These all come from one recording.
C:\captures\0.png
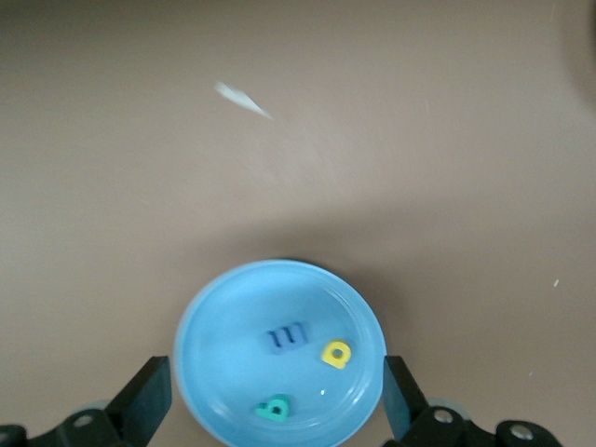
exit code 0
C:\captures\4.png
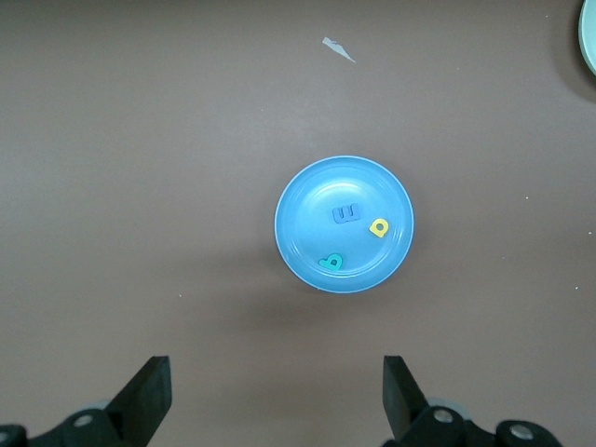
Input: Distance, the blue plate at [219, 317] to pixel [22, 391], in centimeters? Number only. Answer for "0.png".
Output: 22.2
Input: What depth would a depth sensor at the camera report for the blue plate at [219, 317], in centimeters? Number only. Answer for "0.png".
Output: 35.0
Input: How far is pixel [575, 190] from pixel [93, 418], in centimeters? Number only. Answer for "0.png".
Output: 41.4
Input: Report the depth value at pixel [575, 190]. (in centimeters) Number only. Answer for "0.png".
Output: 34.5
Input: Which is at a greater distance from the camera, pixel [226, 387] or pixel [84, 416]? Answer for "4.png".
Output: pixel [226, 387]
